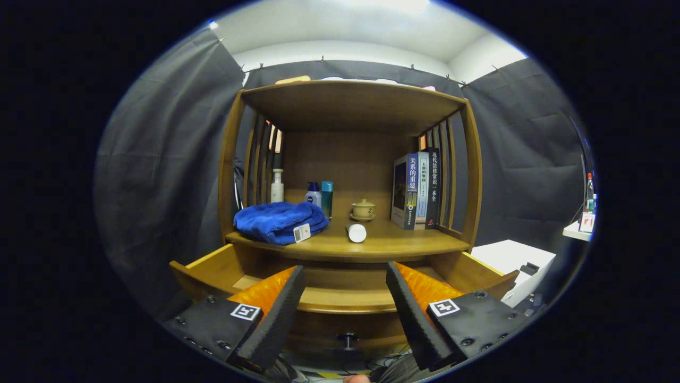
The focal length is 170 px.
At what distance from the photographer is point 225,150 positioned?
300 millimetres

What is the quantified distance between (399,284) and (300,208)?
0.304 meters

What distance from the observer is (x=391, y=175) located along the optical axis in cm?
66.4

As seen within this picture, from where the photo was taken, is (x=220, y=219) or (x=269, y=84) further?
(x=269, y=84)

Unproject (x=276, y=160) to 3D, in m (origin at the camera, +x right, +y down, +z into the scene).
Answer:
(-0.248, -0.158, 0.589)

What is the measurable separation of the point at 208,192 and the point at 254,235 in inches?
34.43

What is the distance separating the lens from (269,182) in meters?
0.542

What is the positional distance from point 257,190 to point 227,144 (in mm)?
197

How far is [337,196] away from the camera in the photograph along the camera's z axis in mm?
671

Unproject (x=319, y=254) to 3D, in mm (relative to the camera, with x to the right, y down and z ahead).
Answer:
(-46, 118, 305)

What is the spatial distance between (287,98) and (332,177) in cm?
38.1

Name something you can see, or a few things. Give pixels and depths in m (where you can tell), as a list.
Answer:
- folded blue towel [279, 221]: 0.299 m
- white box [512, 260]
- wooden drawer [212, 260]: 0.240 m
- white pump bottle [277, 186]: 0.546 m
- small white bottle [356, 232]: 0.353 m
- blue-capped bottle [313, 194]: 0.579 m

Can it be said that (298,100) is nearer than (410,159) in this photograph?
Yes

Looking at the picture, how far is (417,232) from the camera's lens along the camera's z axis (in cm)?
44.0

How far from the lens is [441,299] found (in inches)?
2.98

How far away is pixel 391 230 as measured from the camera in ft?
1.571

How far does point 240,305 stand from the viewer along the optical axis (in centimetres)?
6.4

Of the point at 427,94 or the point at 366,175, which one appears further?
the point at 366,175
